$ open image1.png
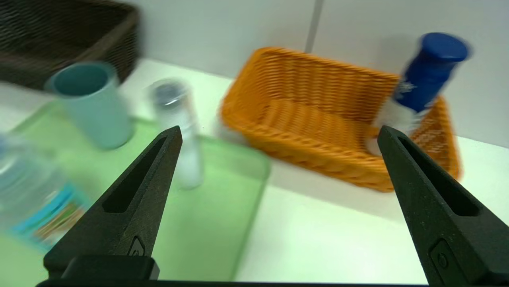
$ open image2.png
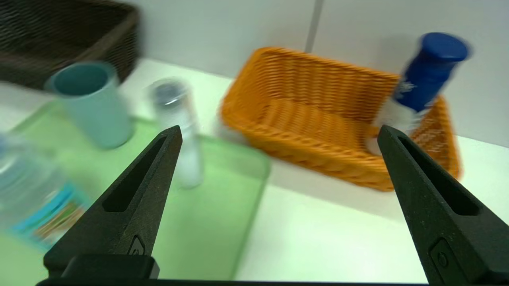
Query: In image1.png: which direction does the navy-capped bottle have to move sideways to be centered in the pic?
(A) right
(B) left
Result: B
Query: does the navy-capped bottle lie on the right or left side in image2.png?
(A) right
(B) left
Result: A
